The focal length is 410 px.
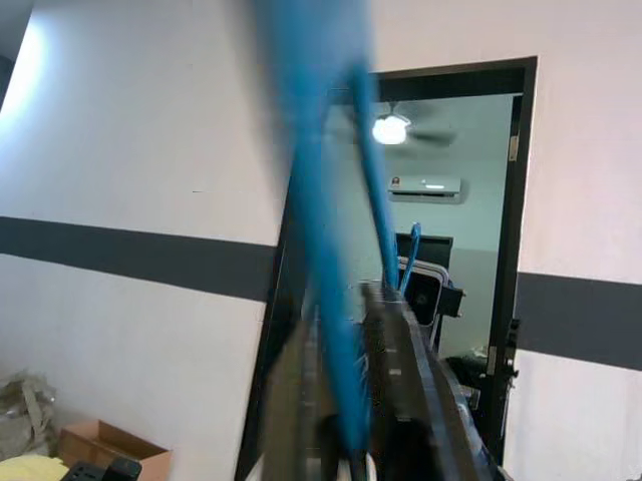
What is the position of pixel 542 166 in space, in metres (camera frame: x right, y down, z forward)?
(0.610, -0.202, 1.147)

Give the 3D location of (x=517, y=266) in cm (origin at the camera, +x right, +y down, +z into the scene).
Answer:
(52.1, 7.5, 111.0)

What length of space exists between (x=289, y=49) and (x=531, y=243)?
3.879ft

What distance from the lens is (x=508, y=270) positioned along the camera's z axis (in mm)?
1112

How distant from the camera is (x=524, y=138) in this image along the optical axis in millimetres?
1189

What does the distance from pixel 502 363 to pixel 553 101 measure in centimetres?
75.5

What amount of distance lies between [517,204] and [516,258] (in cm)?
15.6

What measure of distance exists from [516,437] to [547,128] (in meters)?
0.842

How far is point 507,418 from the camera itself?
3.357ft

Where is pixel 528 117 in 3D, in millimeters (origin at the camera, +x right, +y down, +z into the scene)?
(593, -355, 1193)

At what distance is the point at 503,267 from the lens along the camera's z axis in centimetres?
114.4

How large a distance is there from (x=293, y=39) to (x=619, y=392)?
1.213m

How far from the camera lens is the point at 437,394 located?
0.066m

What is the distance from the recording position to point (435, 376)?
6.8 cm

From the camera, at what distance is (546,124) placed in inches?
45.89

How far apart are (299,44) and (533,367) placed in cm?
115.5

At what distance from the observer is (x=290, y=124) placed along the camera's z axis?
8.3 centimetres

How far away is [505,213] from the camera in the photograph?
1197 mm
